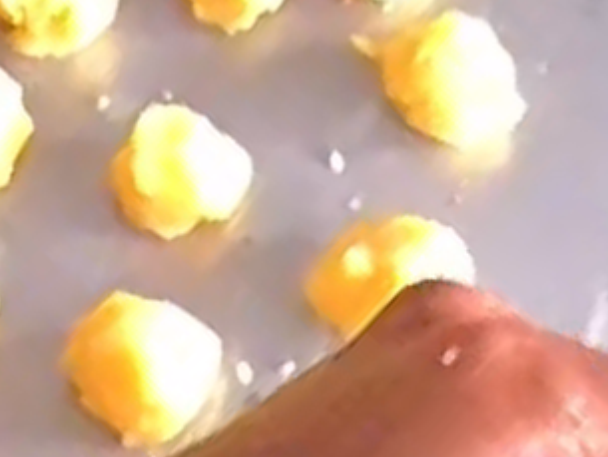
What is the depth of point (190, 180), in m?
0.394
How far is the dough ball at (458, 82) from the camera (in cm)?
42.5
